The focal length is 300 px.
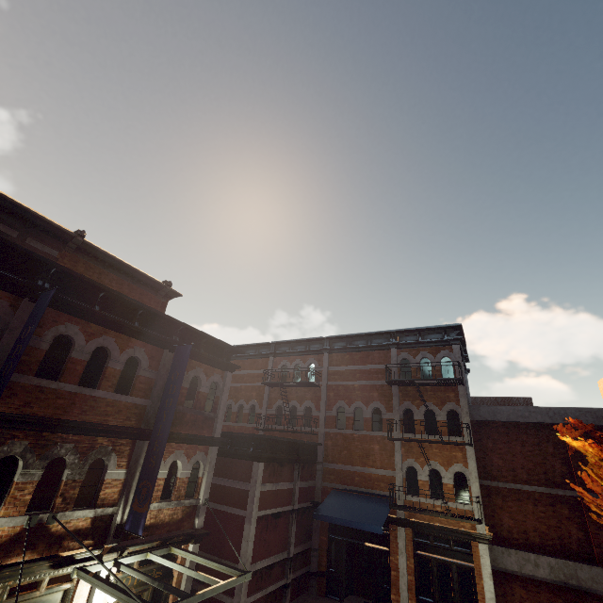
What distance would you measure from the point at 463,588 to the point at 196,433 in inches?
458

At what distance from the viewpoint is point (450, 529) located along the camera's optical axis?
1193 cm

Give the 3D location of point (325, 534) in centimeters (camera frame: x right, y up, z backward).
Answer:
(113, -1096, -1417)

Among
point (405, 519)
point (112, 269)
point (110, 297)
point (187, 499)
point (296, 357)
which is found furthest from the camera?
point (296, 357)

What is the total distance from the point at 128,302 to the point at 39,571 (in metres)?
6.46

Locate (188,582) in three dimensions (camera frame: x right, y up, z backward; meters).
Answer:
(-3.59, -8.96, -9.61)

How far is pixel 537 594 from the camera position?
1187 centimetres

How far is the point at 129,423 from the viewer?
29.1ft

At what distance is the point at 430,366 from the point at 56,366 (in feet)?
44.8

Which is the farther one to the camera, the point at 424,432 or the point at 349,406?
the point at 349,406

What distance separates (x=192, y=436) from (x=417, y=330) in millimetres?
11748

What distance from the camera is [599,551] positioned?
11453mm

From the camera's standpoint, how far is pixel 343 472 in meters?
14.9

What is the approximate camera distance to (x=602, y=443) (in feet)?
26.0

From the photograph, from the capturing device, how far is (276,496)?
12680 mm

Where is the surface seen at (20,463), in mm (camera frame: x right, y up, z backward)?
(-6333, -3639, -6789)

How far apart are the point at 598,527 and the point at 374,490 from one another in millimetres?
8474

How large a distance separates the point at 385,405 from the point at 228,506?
8406mm

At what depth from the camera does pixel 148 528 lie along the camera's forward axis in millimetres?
8914

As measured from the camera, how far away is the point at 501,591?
487 inches

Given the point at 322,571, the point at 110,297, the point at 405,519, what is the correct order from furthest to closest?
the point at 322,571 > the point at 405,519 > the point at 110,297

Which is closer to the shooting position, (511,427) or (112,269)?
(511,427)
